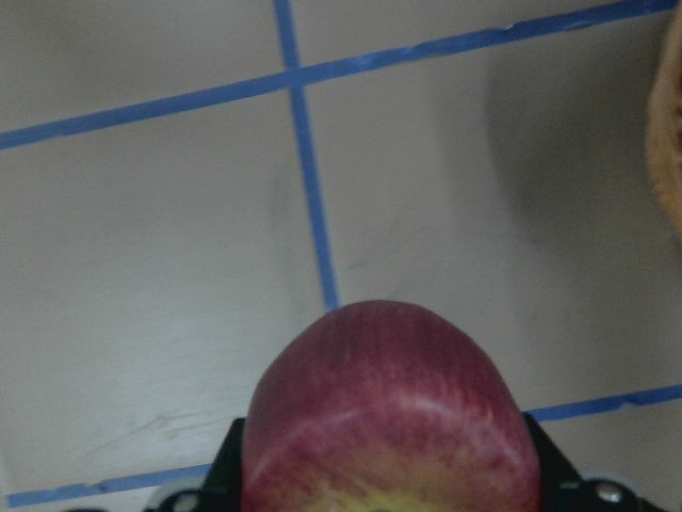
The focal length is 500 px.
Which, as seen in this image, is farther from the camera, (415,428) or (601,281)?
(601,281)

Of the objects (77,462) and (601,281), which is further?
(77,462)

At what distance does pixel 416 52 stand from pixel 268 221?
5.30 inches

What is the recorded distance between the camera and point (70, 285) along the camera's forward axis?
320mm

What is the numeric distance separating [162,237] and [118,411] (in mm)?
122

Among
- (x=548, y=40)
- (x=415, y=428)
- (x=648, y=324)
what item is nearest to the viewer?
(x=415, y=428)

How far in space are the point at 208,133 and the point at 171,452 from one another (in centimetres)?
21.3

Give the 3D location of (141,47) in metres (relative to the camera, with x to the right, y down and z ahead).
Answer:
(-0.121, -0.125, 0.297)

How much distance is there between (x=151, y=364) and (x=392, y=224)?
18.2cm

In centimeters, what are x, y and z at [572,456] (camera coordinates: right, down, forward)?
(15.1, 13.2, 32.6)

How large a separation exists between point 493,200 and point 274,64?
0.512 feet

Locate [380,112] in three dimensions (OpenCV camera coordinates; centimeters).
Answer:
(2.3, -8.7, 29.9)

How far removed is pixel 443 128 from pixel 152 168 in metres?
0.180

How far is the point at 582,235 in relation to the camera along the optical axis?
0.306 m

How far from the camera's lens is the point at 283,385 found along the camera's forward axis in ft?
0.428

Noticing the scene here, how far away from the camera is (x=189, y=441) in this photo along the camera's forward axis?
33.3cm

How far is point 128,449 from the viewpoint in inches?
13.19

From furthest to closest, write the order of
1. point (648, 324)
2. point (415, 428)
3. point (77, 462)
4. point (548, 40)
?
point (77, 462) > point (648, 324) > point (548, 40) > point (415, 428)

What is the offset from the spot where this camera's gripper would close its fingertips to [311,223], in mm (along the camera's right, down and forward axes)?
(-31, -78, 149)

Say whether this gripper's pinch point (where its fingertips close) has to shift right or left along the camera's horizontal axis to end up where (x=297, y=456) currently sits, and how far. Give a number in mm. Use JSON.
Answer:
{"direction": "left", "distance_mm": 22}

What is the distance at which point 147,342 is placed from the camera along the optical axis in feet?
1.063

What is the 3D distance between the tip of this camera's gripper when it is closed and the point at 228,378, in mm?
188

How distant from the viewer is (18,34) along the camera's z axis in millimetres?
298

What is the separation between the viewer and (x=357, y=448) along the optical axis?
114 mm

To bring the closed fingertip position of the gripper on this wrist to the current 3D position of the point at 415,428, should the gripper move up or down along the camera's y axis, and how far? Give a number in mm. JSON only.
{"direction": "up", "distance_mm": 18}

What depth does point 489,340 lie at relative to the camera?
317 millimetres
